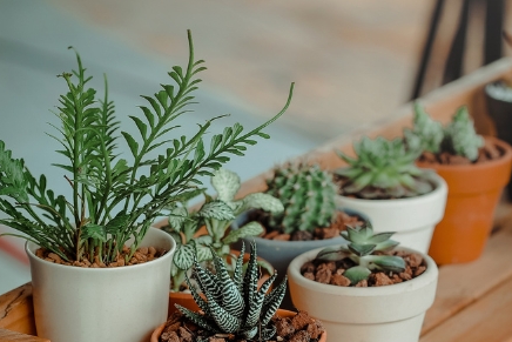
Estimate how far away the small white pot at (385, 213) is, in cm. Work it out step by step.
Endpoints: (336, 198), (447, 198)
Real size ≈ 8.5 cm
Apparent size = 447 − 336 = 111 px
Focal length ≈ 1970 px
Depth = focal length × real size ÷ apparent size = 1970 × 8.5 ÷ 111 = 150.9 cm
